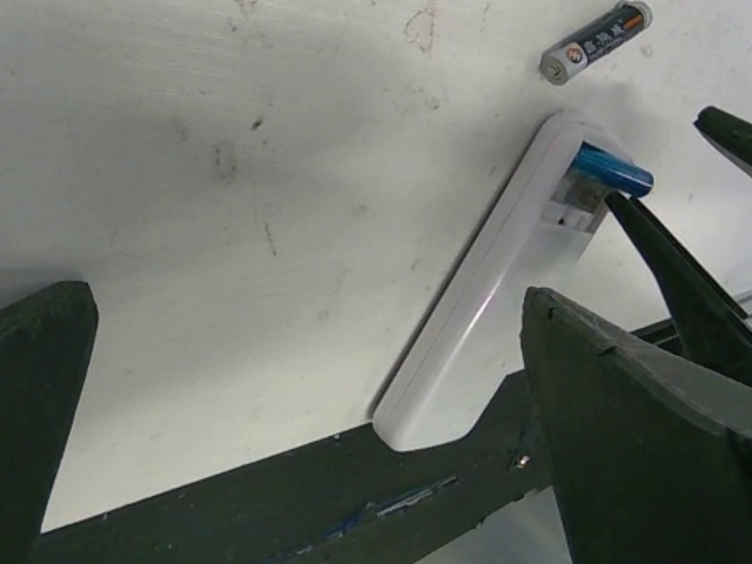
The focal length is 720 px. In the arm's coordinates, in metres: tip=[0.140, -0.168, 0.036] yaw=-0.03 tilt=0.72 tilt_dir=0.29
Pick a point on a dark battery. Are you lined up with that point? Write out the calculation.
Dark battery: pixel (616, 27)
Spot straight below the gripper: (225, 223)
Error right in the picture ≈ 0.136 m
Error up in the picture ≈ 0.014 m
Picture right, in the arm's axes = (cos(yaw), sin(yaw)) = (cos(-0.03), sin(-0.03)) = (1.000, -0.030)
Picture up, in the arm's axes = (-sin(yaw), cos(yaw)) = (0.030, 1.000)
Move = error right · picture right + error up · picture up = 0.136 · (1.000, -0.030) + 0.014 · (0.030, 1.000) = (0.136, 0.010) m
Goal = tip + move = (0.140, -0.168) + (0.136, 0.010) = (0.276, -0.158) m
Length of the move = √(0.136² + 0.010²) = 0.136 m
Lined up (within 0.02 m)? 0.136 ≥ 0.02, so no
